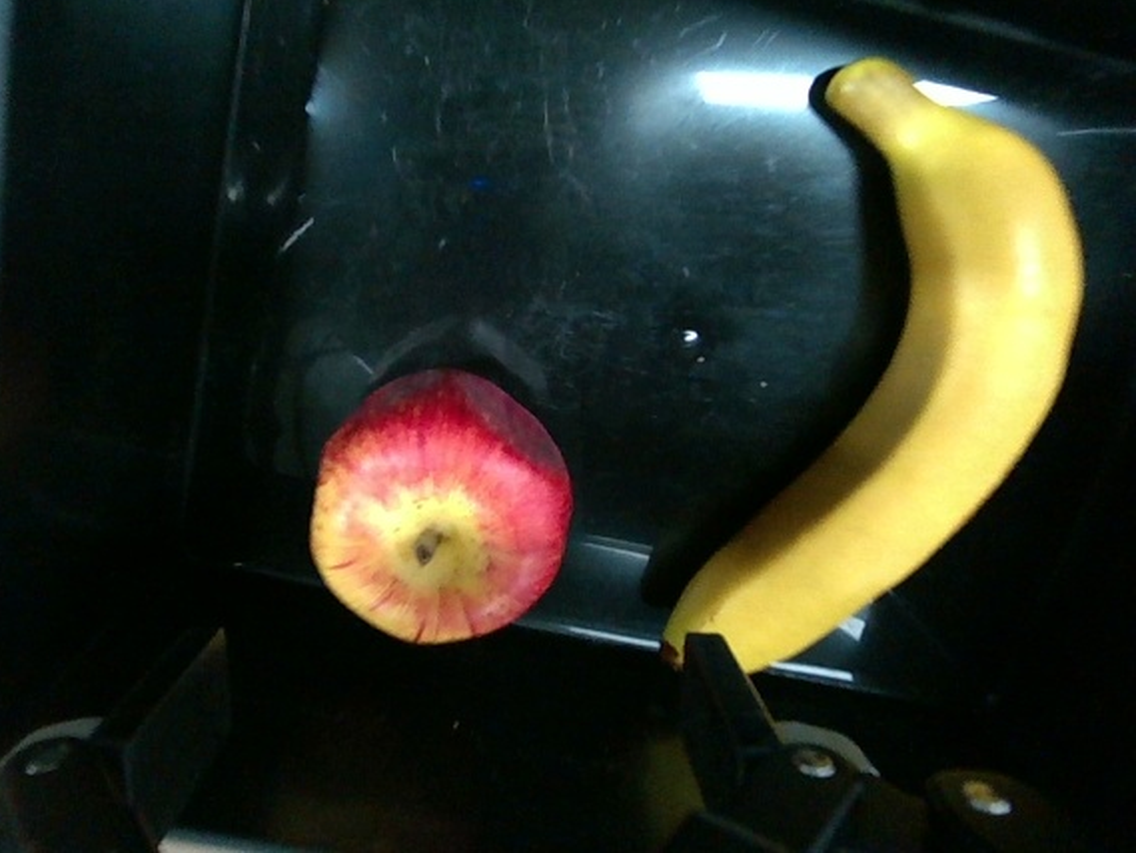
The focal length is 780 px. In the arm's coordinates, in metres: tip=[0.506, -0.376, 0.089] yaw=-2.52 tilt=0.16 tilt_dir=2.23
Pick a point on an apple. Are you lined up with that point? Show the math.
Apple: pixel (442, 514)
Where the gripper would land: (461, 603)
Offset right in the image: about -0.004 m
Offset up in the image: about 0.024 m
Image right, in the arm's axes = (cos(yaw), sin(yaw)) = (cos(-2.52), sin(-2.52)) = (-0.813, -0.582)
Image up, in the arm's axes = (-sin(yaw), cos(yaw)) = (0.582, -0.813)
Move = offset right * image right + offset up * image up = -0.004 * (-0.813, -0.582) + 0.024 * (0.582, -0.813) = (0.017, -0.017) m
New position = tip + move = (0.506, -0.376) + (0.017, -0.017) = (0.523, -0.393) m
Distance to move = sqrt(0.017^2 + (-0.017)^2) = 0.024 m
Lined up (within 0.02 m)? 0.024 >= 0.02, so no
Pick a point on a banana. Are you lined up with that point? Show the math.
Banana: pixel (961, 402)
Where the gripper would land: (461, 603)
Offset right in the image: about 0.134 m
Offset up in the image: about 0.042 m
Image right, in the arm's axes = (cos(yaw), sin(yaw)) = (cos(-2.52), sin(-2.52)) = (-0.813, -0.582)
Image up, in the arm's axes = (-sin(yaw), cos(yaw)) = (0.582, -0.813)
Move = offset right * image right + offset up * image up = 0.134 * (-0.813, -0.582) + 0.042 * (0.582, -0.813) = (-0.084, -0.112) m
New position = tip + move = (0.506, -0.376) + (-0.084, -0.112) = (0.422, -0.488) m
Distance to move = sqrt((-0.084)^2 + (-0.112)^2) = 0.140 m
Lined up (within 0.02 m)? 0.140 >= 0.02, so no
